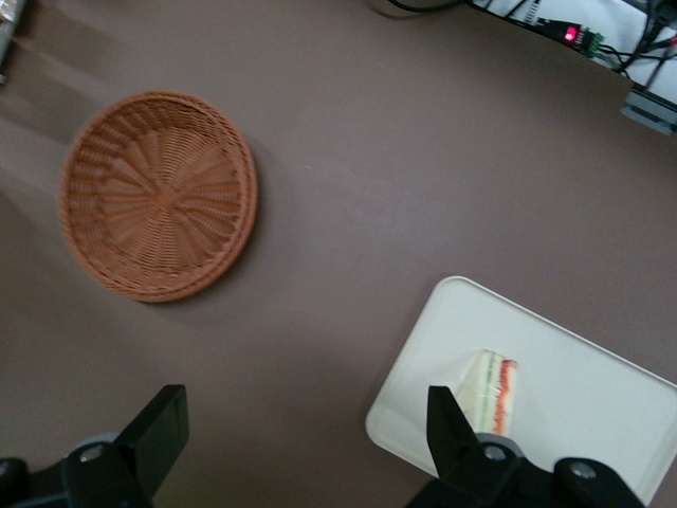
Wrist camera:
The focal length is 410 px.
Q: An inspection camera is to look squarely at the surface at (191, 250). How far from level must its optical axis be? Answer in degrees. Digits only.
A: 87
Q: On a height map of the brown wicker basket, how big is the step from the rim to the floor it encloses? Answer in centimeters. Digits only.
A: 4.6
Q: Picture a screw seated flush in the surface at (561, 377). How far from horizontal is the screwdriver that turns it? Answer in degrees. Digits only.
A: 90
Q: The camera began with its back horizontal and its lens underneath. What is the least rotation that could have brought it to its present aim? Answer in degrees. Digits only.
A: 6
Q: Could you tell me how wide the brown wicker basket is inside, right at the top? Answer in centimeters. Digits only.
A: 27.4
